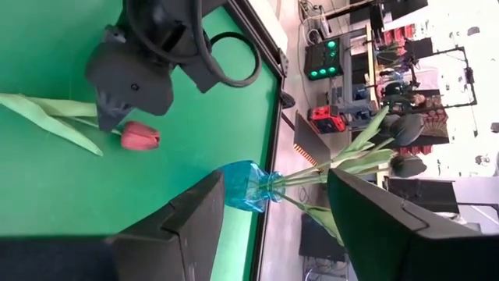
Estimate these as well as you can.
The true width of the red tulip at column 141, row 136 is 43 millimeters.
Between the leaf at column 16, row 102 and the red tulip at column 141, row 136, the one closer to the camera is the leaf.
